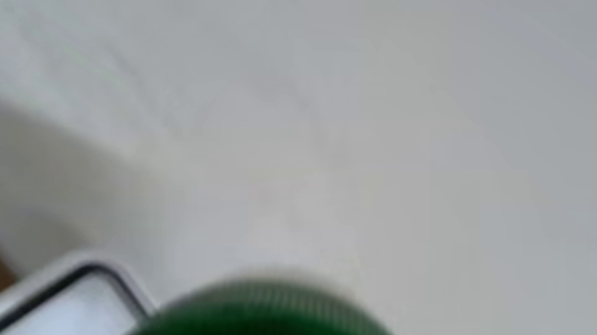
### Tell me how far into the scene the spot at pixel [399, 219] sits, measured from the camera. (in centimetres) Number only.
27.3

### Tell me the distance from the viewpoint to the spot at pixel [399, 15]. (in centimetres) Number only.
24.5

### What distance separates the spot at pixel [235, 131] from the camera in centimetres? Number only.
27.8

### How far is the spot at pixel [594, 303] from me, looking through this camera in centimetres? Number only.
26.5

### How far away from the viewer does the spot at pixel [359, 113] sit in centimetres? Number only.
26.2

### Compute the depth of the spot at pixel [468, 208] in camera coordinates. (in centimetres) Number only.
26.4

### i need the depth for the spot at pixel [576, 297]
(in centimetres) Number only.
26.6

